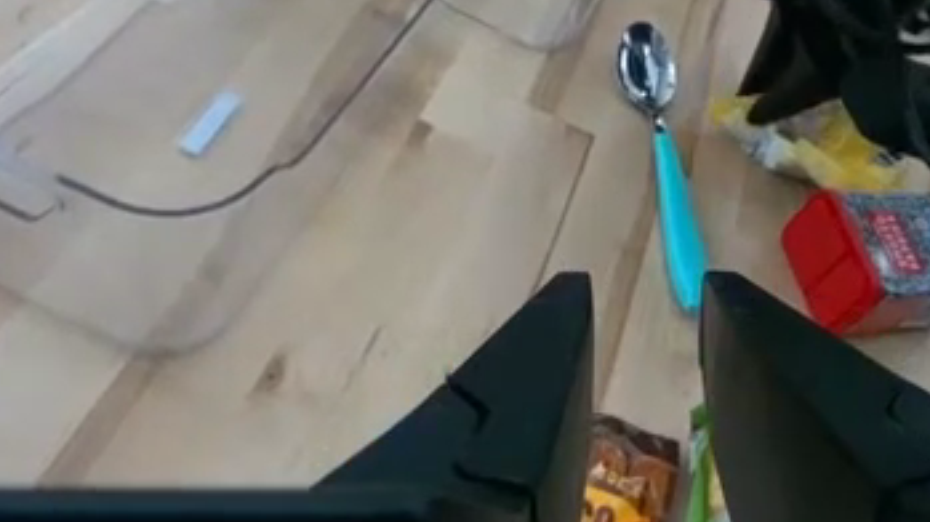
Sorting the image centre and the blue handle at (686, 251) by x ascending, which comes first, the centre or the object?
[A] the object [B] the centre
[B] the centre
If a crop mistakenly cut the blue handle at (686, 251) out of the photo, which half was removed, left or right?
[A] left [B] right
[B] right
